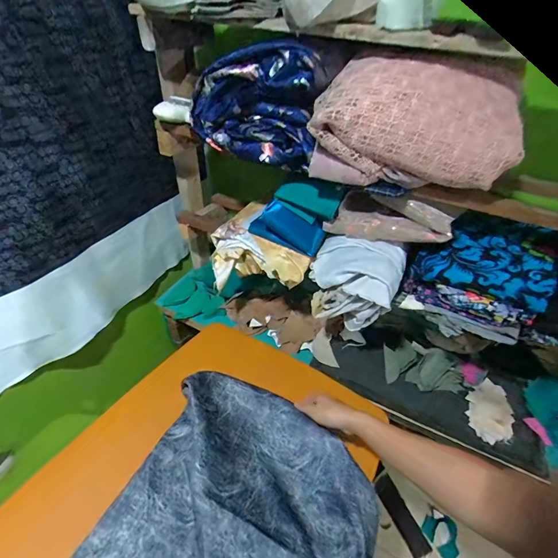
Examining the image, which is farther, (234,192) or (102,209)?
(234,192)

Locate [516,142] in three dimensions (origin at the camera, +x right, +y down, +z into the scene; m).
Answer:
(0.370, -0.212, 0.516)

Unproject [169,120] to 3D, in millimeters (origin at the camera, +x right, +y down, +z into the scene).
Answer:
(-247, -357, 745)

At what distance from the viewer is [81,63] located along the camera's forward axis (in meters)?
0.66

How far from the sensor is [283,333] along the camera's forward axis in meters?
0.98

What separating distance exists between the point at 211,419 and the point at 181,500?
125 millimetres

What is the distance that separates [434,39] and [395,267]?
15.13 inches

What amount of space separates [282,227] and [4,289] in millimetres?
577

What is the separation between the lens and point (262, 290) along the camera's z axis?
1.06 m

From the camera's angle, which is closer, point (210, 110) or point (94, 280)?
point (210, 110)

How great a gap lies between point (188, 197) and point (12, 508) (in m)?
0.79

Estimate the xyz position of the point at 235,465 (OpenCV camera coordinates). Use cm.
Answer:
(-7.1, 30.4, 54.0)

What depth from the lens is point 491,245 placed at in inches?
24.98

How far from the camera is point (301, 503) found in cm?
53.1

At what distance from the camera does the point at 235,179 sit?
3.378 ft

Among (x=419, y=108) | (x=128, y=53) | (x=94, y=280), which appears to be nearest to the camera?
(x=419, y=108)

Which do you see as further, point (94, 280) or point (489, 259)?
point (94, 280)

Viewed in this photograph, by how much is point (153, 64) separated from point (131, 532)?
924mm

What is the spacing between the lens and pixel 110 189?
31.82 inches

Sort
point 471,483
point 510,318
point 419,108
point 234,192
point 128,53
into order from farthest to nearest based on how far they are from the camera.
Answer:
point 234,192, point 128,53, point 510,318, point 419,108, point 471,483

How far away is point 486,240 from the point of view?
64.4cm

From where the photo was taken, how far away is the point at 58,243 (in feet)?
2.40

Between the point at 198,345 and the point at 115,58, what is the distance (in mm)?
660
